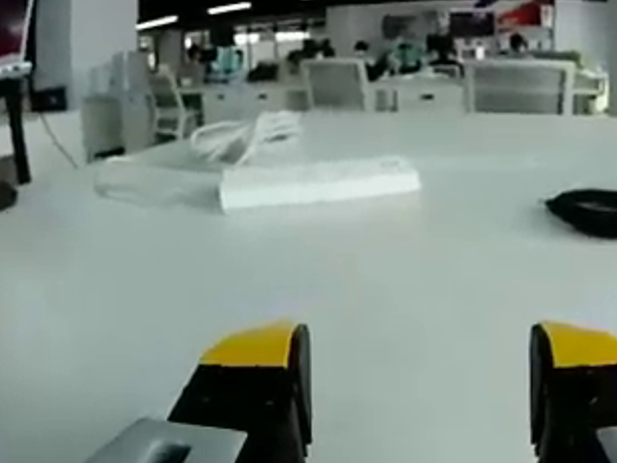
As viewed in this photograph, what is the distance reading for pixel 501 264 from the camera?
0.923ft

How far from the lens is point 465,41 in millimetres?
3865

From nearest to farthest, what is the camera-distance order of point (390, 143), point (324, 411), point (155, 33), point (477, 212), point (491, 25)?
point (324, 411), point (477, 212), point (390, 143), point (491, 25), point (155, 33)

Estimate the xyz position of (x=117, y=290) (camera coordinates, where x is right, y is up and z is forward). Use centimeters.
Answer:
(-14.4, -4.9, 29.4)

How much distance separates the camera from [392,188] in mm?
443

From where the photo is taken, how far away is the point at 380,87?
94.92 inches

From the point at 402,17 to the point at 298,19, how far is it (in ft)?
3.73

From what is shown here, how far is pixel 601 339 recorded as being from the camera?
0.08 meters

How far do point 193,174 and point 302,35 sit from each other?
4071 millimetres

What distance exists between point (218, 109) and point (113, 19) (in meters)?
2.01

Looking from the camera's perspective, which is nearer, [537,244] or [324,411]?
[324,411]

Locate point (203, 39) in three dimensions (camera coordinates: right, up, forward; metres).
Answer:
(-1.352, 2.174, 4.598)

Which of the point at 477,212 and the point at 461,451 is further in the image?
the point at 477,212

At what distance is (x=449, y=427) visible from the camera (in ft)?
0.51

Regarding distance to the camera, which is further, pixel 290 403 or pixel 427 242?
pixel 427 242

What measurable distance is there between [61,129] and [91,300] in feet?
6.12

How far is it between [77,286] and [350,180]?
288mm

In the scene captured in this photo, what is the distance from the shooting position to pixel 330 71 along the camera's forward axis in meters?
2.33

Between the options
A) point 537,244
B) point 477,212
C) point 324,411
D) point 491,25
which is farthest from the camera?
point 491,25

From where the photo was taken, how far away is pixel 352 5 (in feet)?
13.45

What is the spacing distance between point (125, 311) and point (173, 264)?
0.248 ft

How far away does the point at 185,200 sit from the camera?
508 millimetres

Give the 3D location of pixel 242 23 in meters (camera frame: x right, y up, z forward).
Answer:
(-0.859, 2.282, 4.382)
